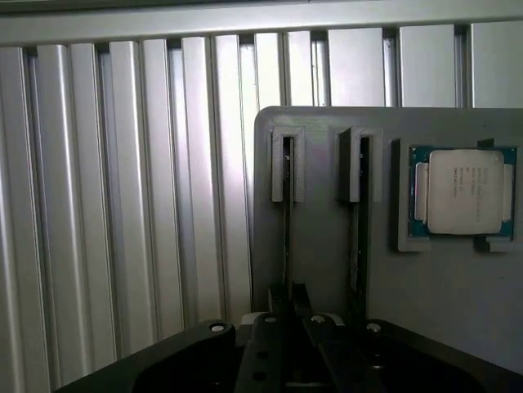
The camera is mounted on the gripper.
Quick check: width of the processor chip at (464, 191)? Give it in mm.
39 mm
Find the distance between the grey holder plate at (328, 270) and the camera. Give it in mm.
176 mm
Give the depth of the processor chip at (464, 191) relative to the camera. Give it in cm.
16.0 cm
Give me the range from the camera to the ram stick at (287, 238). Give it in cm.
17.3 cm
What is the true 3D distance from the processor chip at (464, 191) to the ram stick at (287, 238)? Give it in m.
0.093 m
